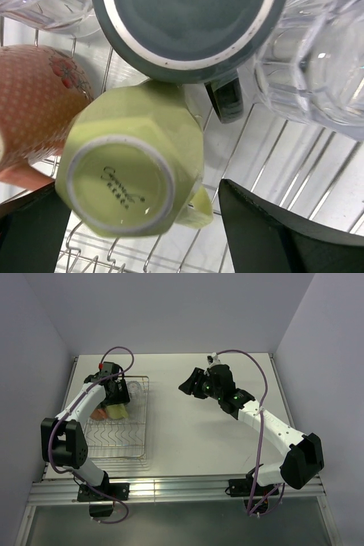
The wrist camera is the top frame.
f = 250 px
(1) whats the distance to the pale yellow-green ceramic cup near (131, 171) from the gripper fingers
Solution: 1.9 in
